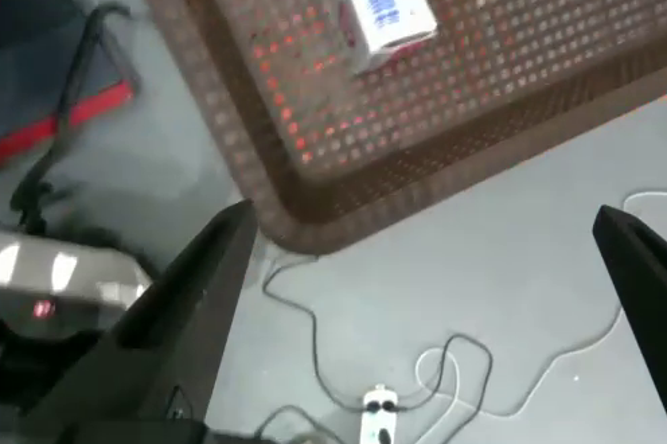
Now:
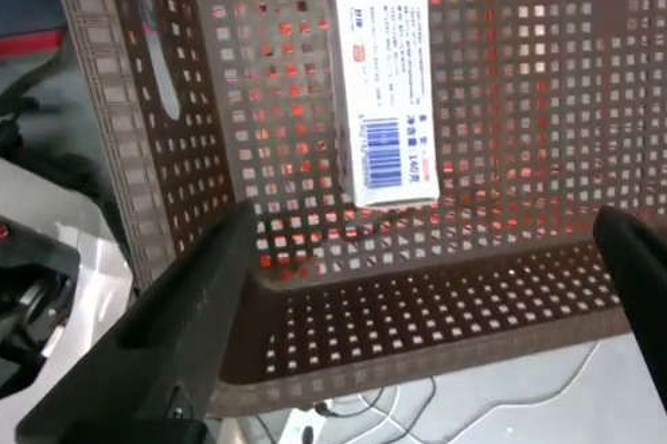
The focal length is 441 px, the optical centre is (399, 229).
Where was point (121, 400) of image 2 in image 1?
on the gripper
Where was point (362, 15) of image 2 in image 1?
out of view
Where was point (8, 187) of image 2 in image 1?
[46, 262]
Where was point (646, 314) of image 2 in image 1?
on the gripper
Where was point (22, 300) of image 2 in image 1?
hidden
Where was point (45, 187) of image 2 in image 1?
[78, 254]
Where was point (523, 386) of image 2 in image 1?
[574, 331]
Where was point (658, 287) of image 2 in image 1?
on the gripper
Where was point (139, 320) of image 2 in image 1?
on the gripper
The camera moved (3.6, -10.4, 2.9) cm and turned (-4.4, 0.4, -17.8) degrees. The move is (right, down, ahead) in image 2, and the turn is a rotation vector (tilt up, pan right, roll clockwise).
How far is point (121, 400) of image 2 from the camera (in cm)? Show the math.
Same point in image 1: it moves with the camera, so can't triangulate
Depth by eye ≈ 6.5 cm
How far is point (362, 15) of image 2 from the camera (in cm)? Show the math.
Same point in image 1: out of view, so can't triangulate
Depth by eye ≈ 22.1 cm
